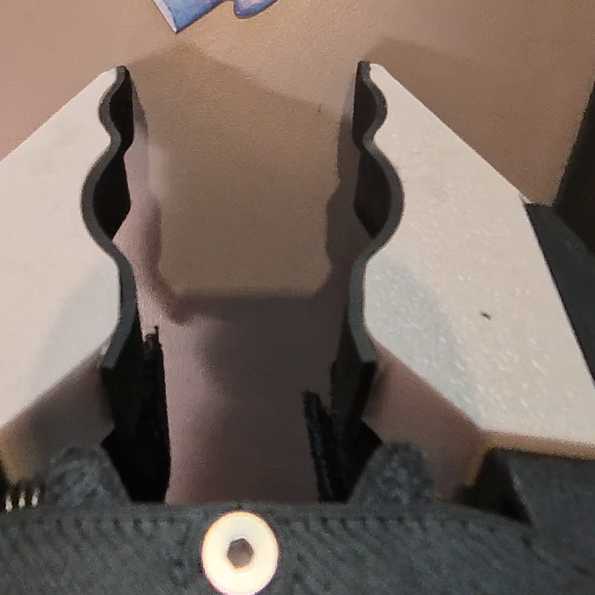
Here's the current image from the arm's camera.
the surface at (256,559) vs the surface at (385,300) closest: the surface at (256,559)
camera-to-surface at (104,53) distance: 0.140 m
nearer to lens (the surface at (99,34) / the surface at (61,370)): the surface at (61,370)
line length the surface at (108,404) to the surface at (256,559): 0.028 m
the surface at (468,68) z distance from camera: 0.149 m
